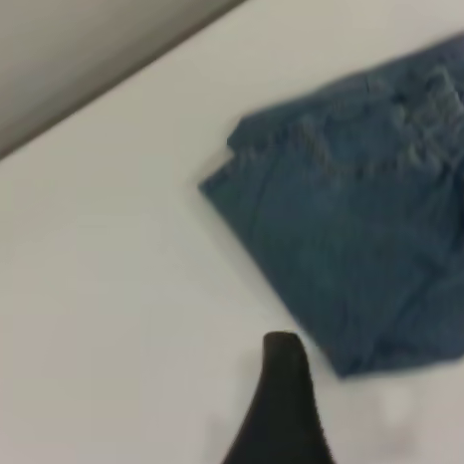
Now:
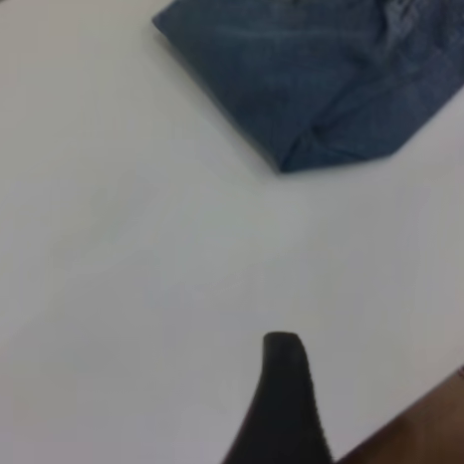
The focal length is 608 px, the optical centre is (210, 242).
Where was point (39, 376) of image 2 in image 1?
out of view
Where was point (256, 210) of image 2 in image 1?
hidden
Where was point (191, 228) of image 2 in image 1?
hidden
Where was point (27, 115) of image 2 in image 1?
[67, 297]
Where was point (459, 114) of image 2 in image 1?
out of view
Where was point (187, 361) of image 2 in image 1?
out of view
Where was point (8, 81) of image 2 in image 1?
[46, 252]
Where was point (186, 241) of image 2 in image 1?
hidden
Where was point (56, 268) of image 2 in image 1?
out of view
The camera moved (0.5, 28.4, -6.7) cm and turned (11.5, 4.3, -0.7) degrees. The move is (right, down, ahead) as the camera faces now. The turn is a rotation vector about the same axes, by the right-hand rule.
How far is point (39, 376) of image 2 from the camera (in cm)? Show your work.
Match in image 1: out of view, so can't triangulate
Depth by eye ≈ 48.8 cm
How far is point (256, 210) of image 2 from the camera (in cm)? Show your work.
Match in image 1: hidden, so can't triangulate
Depth by eye ≈ 54.4 cm
